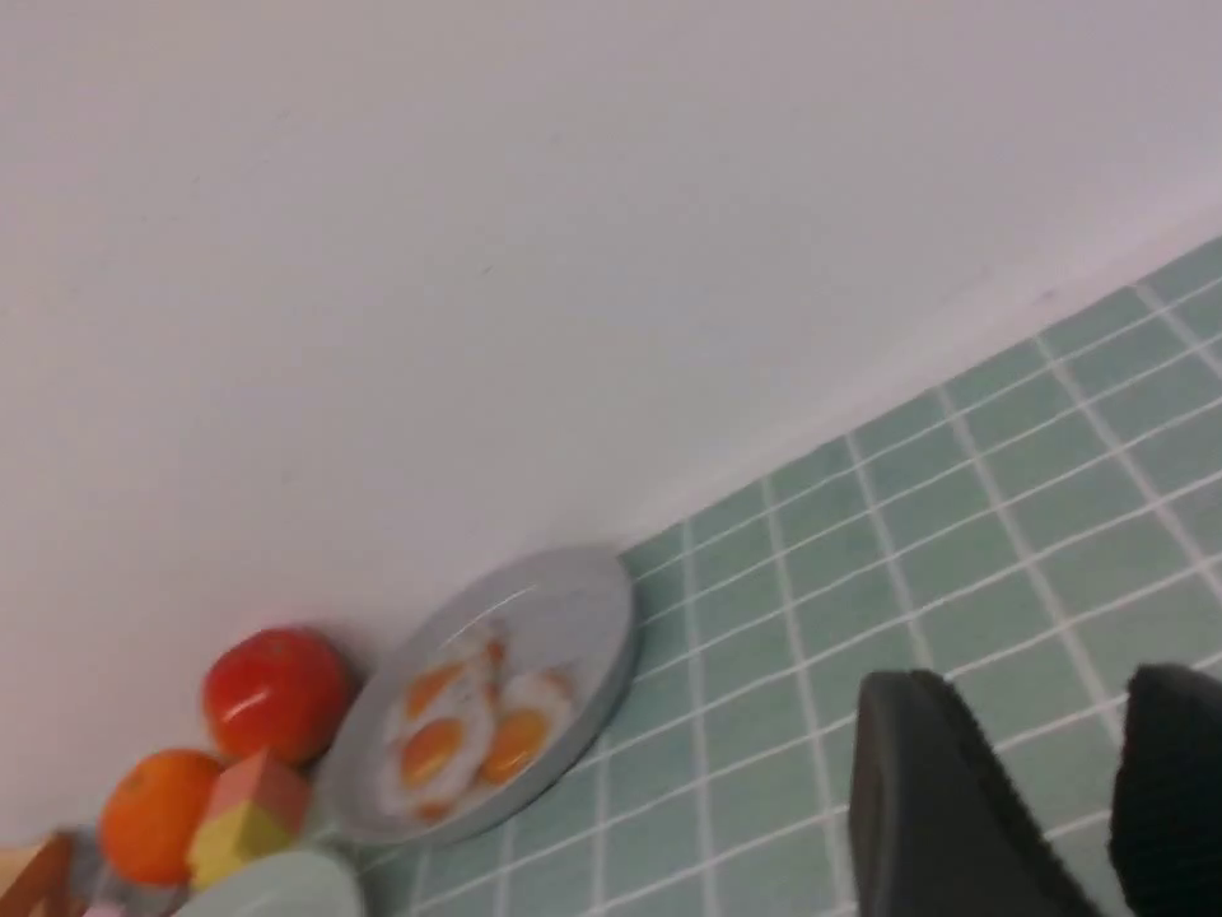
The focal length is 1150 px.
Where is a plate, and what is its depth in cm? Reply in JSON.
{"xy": [554, 596], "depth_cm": 62.0}
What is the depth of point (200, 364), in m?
0.584
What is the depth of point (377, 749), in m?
0.606
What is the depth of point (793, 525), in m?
0.544
